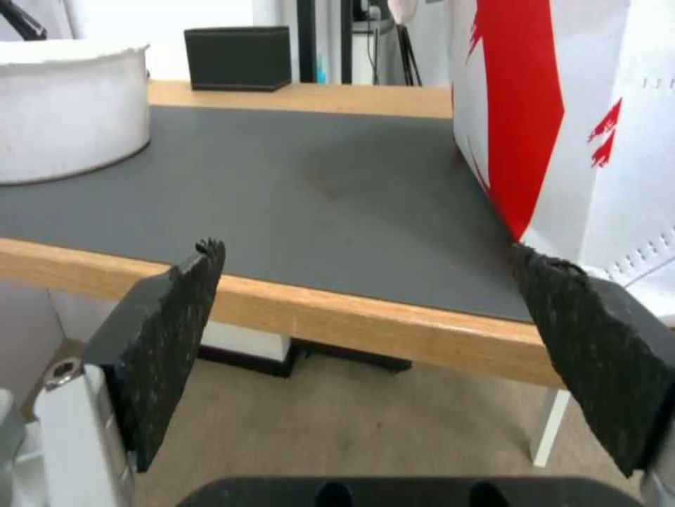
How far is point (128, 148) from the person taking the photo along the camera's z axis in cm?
40.7

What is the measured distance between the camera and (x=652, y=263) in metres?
0.181

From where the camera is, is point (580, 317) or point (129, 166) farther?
point (129, 166)

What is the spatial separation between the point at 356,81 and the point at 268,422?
4.578 feet

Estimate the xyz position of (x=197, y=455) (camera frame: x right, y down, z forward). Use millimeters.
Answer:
(-424, 455, 1029)

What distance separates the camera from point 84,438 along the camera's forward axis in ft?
0.198

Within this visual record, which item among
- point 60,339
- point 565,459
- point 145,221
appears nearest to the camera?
point 145,221

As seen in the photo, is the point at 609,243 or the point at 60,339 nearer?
the point at 609,243

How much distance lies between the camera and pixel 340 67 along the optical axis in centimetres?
147.3

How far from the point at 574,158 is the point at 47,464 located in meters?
0.219

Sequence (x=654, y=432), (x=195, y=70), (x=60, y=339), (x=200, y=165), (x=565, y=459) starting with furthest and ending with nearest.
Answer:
1. (x=60, y=339)
2. (x=565, y=459)
3. (x=195, y=70)
4. (x=200, y=165)
5. (x=654, y=432)

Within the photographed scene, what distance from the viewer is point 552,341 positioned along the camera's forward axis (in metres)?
0.103

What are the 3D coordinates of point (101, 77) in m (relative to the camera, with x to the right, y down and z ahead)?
(-0.246, -0.138, 0.354)

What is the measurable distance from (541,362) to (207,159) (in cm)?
38.4

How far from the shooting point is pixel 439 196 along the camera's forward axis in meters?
0.333

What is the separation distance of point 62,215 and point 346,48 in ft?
4.238

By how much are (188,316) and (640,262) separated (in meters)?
0.221

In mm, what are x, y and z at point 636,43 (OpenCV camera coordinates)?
(130, -69, 148)

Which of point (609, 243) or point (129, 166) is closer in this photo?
point (609, 243)

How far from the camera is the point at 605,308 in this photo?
0.277 ft

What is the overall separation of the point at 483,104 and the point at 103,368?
0.238 meters

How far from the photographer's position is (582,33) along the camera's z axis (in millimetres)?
161

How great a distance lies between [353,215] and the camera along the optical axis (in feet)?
1.012
